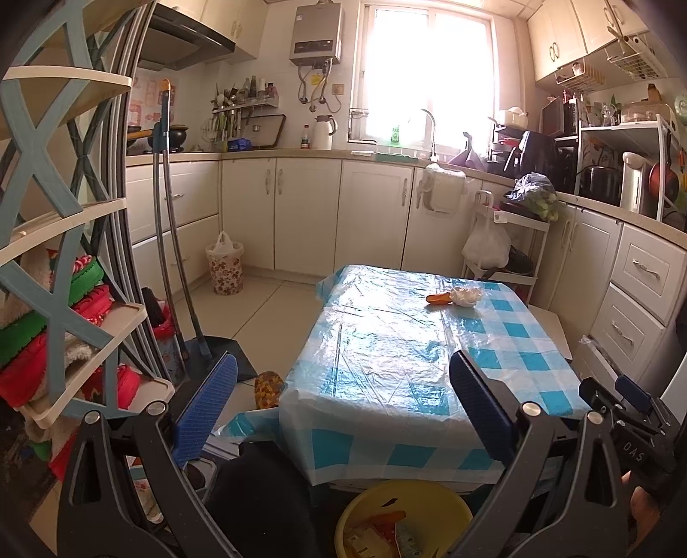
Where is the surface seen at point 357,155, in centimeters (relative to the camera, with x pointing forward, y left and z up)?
(124.4, -8.0, 62.5)

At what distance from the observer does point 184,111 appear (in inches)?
57.15

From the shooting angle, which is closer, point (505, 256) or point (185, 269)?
point (505, 256)

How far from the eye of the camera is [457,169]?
1145 millimetres

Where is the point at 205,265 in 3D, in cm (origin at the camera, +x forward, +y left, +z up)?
(144.4, 81.5, 8.0)

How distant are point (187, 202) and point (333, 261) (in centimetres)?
88.4

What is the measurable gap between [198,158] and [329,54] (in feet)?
3.707

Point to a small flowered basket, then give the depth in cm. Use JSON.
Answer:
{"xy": [224, 271], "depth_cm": 134.1}

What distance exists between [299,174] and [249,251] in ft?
1.877

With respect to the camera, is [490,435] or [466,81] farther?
[466,81]

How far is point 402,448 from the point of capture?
0.287m

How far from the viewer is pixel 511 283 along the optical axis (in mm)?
1109

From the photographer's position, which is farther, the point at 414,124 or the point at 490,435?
the point at 414,124

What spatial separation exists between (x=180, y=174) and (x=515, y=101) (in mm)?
2245

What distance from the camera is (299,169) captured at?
132.5cm

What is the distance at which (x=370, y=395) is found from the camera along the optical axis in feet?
1.026

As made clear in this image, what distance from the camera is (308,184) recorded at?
135.0 centimetres

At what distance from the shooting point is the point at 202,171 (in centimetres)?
123.3
